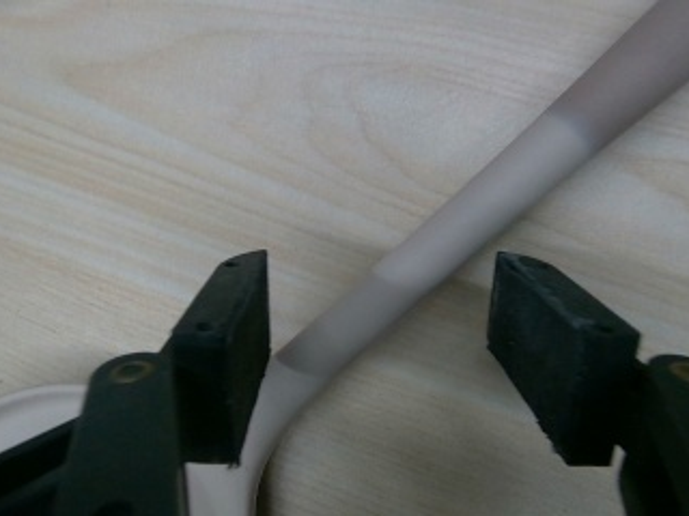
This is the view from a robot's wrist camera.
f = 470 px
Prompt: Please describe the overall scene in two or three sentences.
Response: A long, smooth, pale grey or whitish handle runs diagonally across a light surface with a wood-grain pattern. It curves at the lower left towards a wider, pale part that is only partly visible. Two dark gripper fingers are positioned on either side of the handle, and bands of shadow fall across it.

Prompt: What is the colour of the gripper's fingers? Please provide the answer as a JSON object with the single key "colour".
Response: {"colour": "black"}

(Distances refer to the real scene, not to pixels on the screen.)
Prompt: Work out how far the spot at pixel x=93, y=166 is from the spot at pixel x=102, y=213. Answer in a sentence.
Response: The 3D distance between the spot at pixel x=93, y=166 and the spot at pixel x=102, y=213 comes to 0.6 inches.

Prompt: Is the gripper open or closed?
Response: The gripper is open.

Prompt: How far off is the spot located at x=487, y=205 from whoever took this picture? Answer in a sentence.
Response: Along the camera's viewing axis, the spot located at x=487, y=205 is 3.9 inches out.

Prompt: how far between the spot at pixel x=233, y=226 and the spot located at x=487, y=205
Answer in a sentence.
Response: The spot located at x=487, y=205 lies at a distance from the spot at pixel x=233, y=226 of about 2.6 inches.

